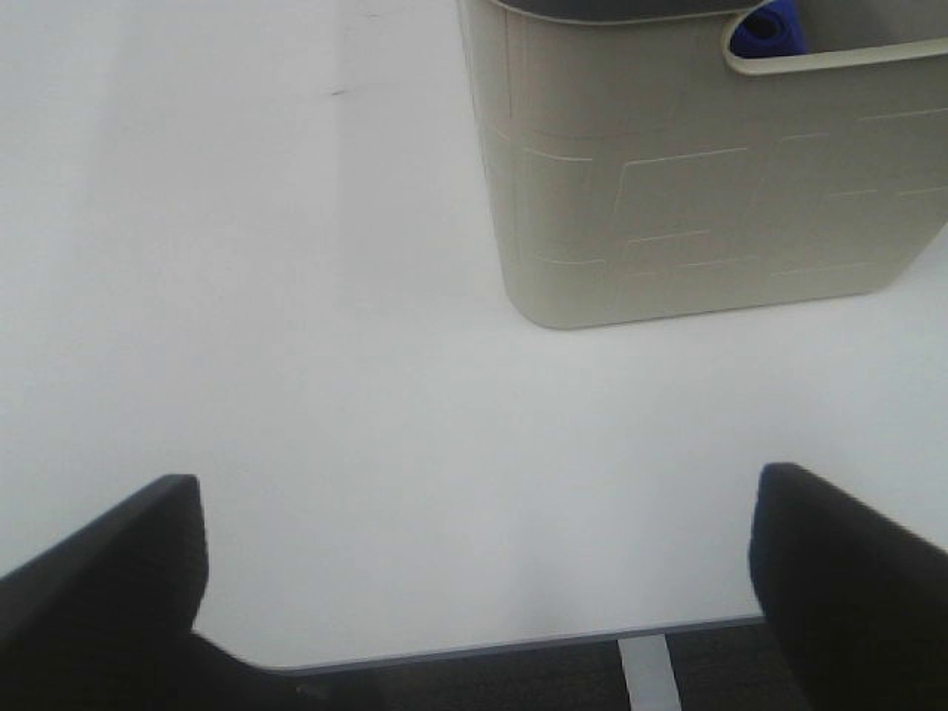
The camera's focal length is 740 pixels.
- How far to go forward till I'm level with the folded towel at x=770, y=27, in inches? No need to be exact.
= 13
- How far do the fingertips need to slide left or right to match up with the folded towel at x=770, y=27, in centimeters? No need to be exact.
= right: 16
